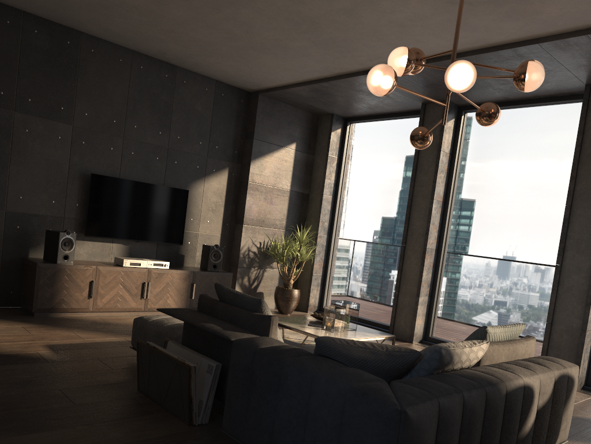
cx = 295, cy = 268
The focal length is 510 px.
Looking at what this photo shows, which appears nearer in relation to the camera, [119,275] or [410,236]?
[119,275]

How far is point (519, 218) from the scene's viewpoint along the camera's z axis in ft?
19.0

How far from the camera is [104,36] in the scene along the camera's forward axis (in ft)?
18.5

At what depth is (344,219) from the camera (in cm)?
772

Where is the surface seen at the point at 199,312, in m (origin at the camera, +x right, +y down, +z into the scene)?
(-0.63, 0.29, 3.35)

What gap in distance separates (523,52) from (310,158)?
3786 millimetres

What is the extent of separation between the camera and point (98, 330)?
4928mm

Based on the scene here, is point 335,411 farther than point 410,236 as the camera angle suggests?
No

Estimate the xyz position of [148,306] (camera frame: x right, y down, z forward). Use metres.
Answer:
(-1.72, 0.44, 5.98)

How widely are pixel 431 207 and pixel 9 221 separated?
478 centimetres

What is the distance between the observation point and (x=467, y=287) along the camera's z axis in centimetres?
621

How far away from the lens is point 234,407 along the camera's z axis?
2.66 m

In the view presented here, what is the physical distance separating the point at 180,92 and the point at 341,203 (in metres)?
2.81

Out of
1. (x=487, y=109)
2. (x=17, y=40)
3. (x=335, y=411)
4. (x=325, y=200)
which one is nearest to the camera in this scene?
(x=335, y=411)

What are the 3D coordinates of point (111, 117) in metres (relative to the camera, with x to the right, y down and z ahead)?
(-2.14, -1.75, 5.90)

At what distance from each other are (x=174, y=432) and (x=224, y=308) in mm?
786

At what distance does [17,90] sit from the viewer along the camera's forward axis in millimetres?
5229

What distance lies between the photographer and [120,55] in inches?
231

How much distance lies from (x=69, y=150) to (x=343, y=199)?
387cm

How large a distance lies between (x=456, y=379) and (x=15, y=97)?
16.9 ft

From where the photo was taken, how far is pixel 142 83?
6100mm

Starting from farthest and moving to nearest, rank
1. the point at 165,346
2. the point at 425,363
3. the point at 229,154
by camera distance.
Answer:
the point at 229,154, the point at 165,346, the point at 425,363

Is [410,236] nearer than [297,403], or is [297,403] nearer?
[297,403]
